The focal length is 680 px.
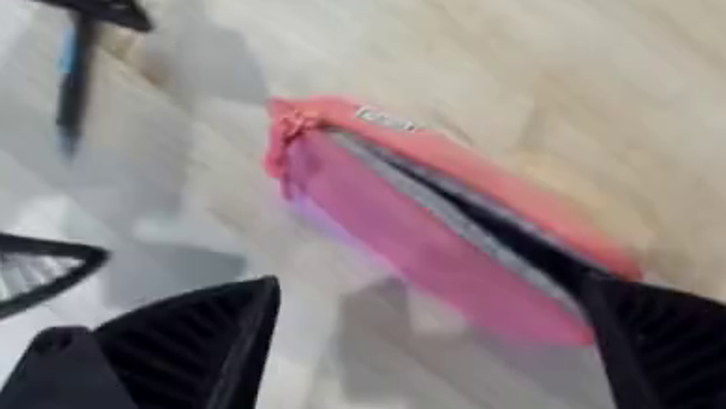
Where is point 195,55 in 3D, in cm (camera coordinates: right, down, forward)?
(-10.9, -9.8, 46.6)

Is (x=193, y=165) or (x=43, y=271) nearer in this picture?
(x=43, y=271)

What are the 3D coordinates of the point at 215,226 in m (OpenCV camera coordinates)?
(-0.095, 0.015, 0.454)

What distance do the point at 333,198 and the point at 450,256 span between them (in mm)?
74

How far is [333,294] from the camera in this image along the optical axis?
44.3 centimetres

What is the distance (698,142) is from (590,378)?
168 millimetres

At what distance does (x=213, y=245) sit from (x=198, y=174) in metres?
0.048

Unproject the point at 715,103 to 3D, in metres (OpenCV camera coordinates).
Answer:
(0.230, -0.066, 0.430)

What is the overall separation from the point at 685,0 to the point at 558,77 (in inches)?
3.84

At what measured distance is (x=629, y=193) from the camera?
0.430 m

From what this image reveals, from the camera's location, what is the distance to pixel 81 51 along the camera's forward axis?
0.467 m

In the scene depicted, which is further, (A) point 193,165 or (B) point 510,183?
(A) point 193,165

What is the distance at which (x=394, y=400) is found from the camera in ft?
1.422

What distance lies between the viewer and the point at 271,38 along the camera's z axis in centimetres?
46.2

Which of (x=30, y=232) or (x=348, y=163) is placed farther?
(x=30, y=232)

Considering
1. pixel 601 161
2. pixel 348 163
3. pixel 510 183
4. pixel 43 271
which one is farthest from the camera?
pixel 601 161

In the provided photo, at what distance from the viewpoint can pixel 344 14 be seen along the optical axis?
1.504 ft

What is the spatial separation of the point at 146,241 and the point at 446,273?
20.1cm

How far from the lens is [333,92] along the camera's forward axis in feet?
1.491

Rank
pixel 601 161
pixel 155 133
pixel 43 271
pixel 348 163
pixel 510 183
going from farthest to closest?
pixel 155 133 > pixel 601 161 > pixel 510 183 > pixel 348 163 > pixel 43 271

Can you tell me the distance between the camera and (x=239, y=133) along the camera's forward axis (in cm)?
45.8

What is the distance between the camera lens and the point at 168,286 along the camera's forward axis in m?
0.453

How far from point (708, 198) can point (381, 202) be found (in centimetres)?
22.0
